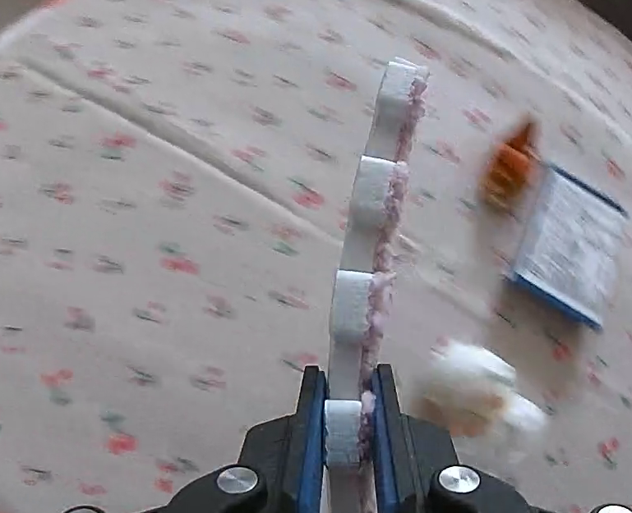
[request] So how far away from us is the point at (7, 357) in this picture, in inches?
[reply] 7.9 inches
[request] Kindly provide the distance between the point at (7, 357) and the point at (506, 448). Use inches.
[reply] 9.3 inches
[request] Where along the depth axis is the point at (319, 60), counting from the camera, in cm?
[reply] 30.8 centimeters
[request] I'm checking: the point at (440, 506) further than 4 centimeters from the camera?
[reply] yes
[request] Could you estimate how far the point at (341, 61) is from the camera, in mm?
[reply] 310 millimeters
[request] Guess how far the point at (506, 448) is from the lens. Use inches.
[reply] 8.4 inches
